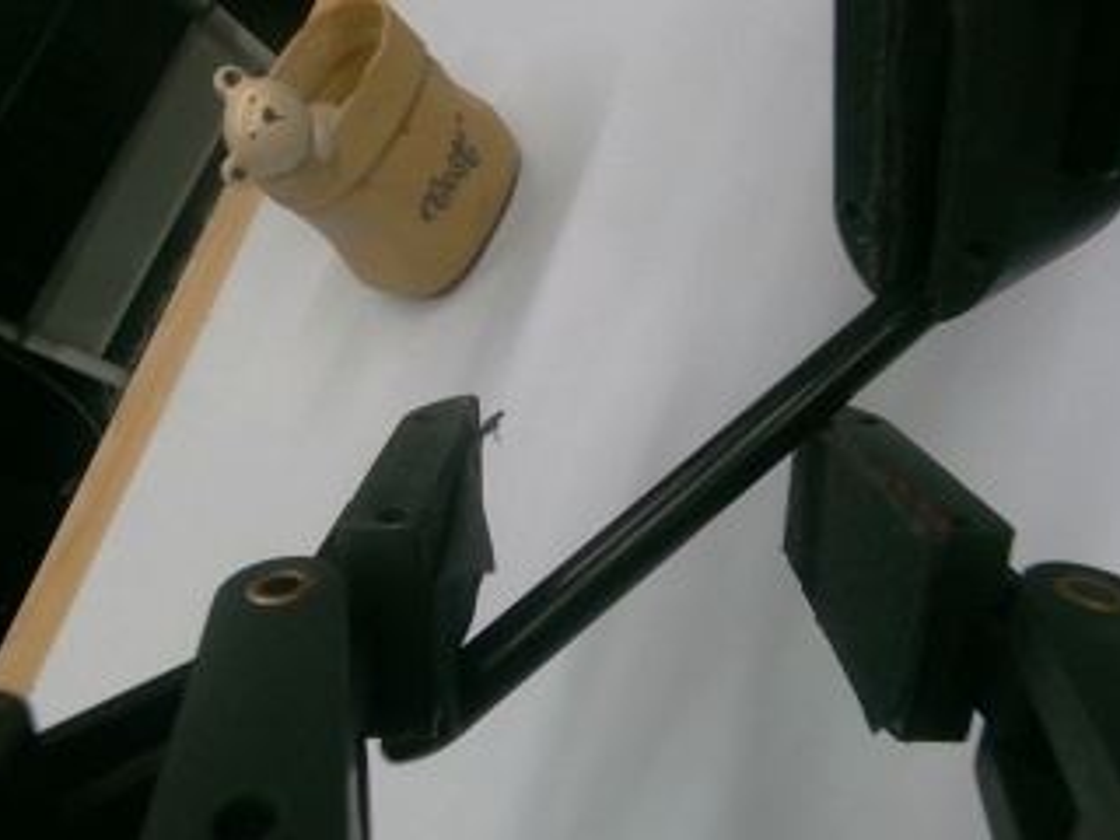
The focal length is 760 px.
[request] longest dimension the thin dark rod located at <680, 505>
[reply] The object referred to as the thin dark rod located at <680, 505> is roughly 71 millimetres long.
[request] What's the z-distance of the thin dark rod located at <680, 505> from the camera?
[reply] The distance between the lens and the thin dark rod located at <680, 505> is 79 millimetres.
